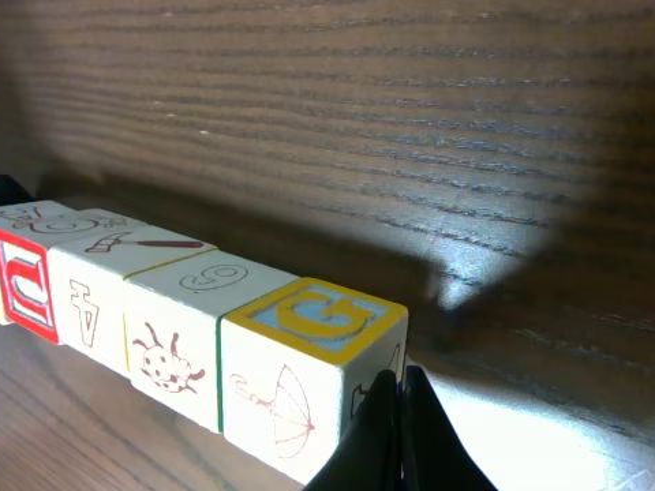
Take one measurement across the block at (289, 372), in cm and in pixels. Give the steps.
Actual size ≈ 4.1 cm
Opposite edges: (230, 441), (358, 294)
Size in pixels = √((358 - 230)² + (441 - 294)²) = 195 px
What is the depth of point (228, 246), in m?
0.125
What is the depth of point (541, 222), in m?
0.085
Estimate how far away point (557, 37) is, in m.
0.076
